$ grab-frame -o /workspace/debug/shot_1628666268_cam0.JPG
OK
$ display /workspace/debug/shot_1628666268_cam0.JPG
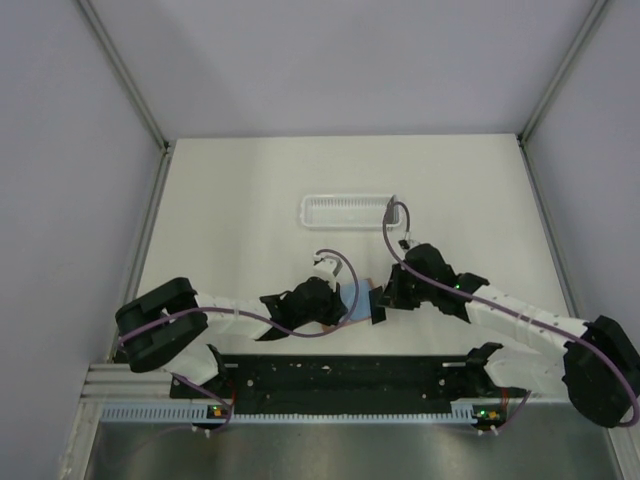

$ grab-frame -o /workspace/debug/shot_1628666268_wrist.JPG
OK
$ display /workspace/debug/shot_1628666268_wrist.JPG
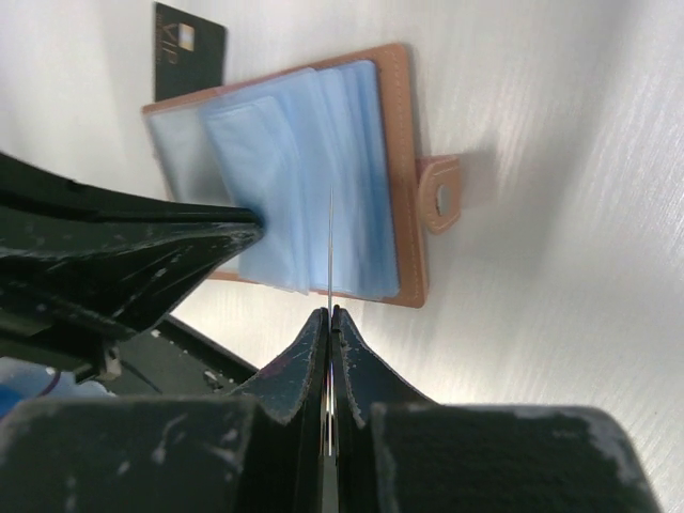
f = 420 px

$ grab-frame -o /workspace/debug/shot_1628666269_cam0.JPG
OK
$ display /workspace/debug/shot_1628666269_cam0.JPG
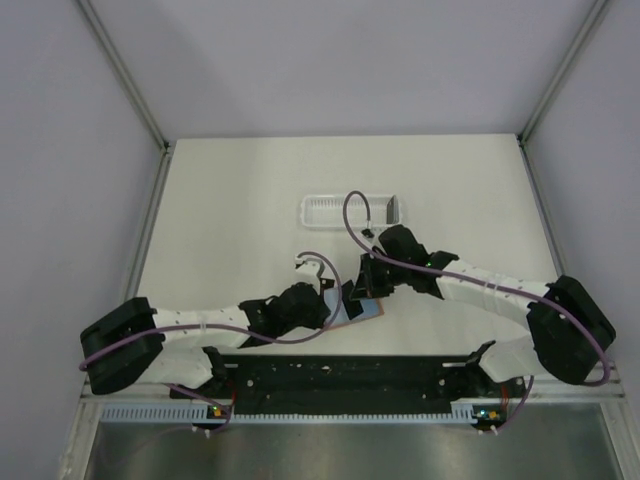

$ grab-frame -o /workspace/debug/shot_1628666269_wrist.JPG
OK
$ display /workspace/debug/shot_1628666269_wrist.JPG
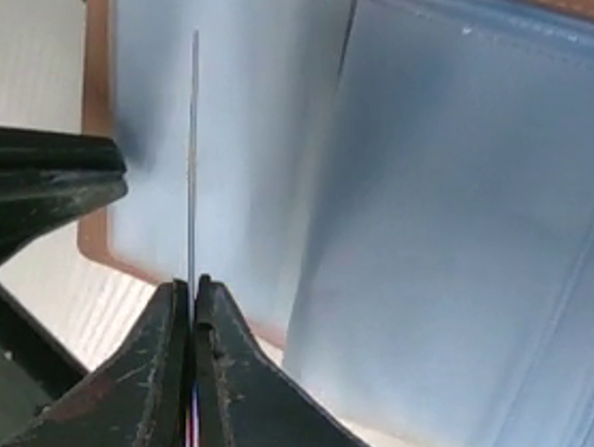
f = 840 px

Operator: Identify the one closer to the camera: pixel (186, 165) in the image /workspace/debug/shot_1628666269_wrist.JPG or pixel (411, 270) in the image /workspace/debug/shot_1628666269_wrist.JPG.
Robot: pixel (411, 270) in the image /workspace/debug/shot_1628666269_wrist.JPG
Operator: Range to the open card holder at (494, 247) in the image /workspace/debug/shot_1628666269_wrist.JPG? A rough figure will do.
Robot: approximately 172 mm
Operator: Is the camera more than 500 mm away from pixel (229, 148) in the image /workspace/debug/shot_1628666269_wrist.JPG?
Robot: no
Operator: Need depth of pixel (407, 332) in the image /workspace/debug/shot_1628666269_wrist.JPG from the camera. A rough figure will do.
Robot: approximately 187 mm
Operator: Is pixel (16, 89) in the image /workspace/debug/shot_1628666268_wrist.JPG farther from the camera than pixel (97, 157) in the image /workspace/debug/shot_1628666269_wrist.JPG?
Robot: yes
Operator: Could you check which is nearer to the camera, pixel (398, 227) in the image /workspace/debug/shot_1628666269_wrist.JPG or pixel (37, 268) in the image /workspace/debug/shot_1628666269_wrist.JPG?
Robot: pixel (398, 227) in the image /workspace/debug/shot_1628666269_wrist.JPG
